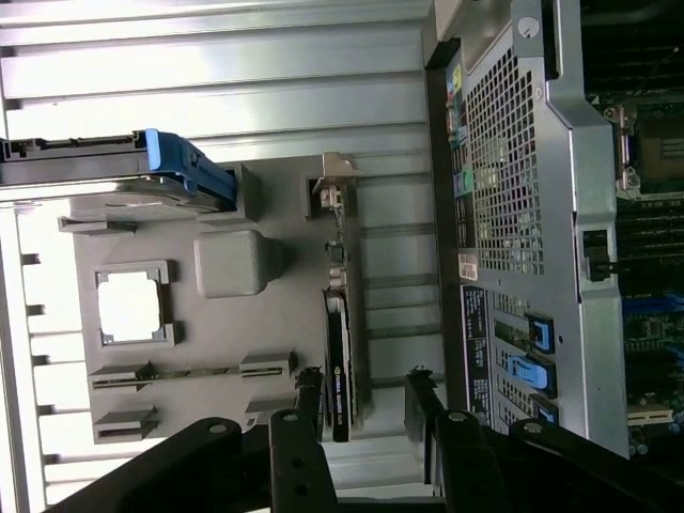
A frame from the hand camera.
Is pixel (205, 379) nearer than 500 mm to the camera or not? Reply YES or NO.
YES

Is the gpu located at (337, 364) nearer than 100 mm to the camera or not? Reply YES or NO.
NO

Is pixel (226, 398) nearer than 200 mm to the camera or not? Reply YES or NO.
NO

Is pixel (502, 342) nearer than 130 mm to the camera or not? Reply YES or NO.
NO

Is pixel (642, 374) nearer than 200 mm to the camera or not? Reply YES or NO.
NO

